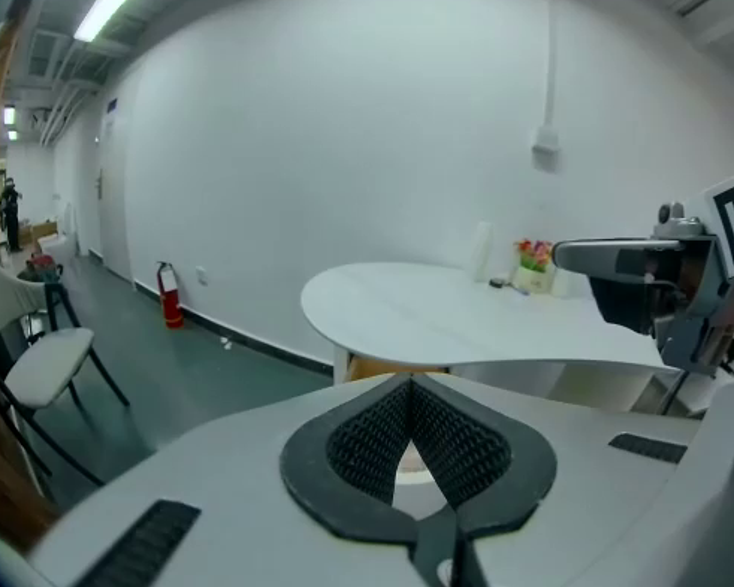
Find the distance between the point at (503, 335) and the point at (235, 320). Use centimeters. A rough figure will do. Looks like 147 centimeters.
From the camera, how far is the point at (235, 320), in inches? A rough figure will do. Estimated at 54 inches.
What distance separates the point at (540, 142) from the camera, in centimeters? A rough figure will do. Roughly 56 centimeters.
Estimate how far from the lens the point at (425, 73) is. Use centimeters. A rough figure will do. Around 61 centimeters.
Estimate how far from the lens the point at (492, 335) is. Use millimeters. About 438 millimeters.
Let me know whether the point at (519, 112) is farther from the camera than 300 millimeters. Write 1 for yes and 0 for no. 1
